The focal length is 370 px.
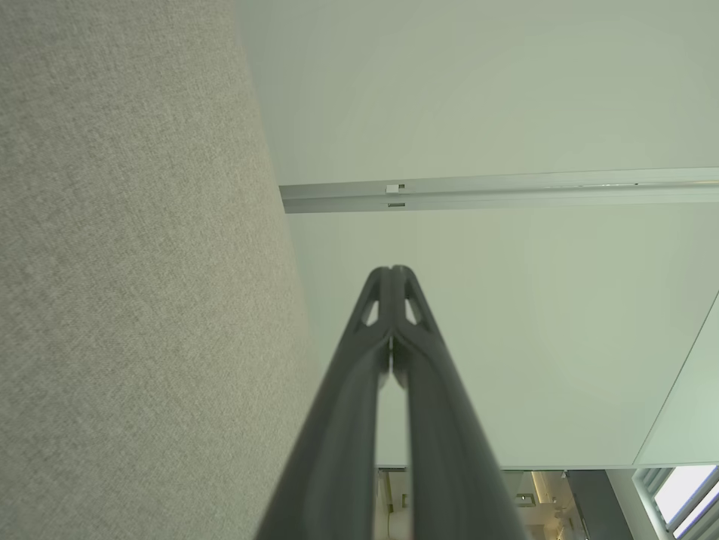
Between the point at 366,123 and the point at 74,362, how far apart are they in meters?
0.592

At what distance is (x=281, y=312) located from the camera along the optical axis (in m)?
0.395

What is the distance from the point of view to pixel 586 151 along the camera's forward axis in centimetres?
62.1

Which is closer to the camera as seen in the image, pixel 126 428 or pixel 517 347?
pixel 126 428

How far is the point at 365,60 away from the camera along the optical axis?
59.7 centimetres

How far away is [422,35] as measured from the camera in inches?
22.29

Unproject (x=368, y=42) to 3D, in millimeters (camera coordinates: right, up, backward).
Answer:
(15, 372, -582)

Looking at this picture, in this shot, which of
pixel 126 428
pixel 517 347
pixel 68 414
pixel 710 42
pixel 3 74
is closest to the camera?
pixel 3 74

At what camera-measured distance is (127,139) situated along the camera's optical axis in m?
0.187

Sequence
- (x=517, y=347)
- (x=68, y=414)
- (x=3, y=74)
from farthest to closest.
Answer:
(x=517, y=347), (x=68, y=414), (x=3, y=74)

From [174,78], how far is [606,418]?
1.221 m

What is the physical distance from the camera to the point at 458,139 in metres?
0.643

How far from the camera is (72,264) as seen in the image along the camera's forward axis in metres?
0.159

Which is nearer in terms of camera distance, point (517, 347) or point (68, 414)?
point (68, 414)

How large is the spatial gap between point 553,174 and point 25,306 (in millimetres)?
728

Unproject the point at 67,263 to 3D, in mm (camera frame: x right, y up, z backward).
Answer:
(-123, 3, -158)

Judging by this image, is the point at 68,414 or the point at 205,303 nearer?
the point at 68,414

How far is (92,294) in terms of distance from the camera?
6.70 inches

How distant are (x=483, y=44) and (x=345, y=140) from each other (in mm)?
280

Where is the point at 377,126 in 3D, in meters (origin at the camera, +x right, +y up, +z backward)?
(0.034, 0.260, -0.651)

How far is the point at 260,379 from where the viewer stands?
338mm

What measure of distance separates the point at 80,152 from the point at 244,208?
0.490 feet

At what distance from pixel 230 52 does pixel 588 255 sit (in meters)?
0.741
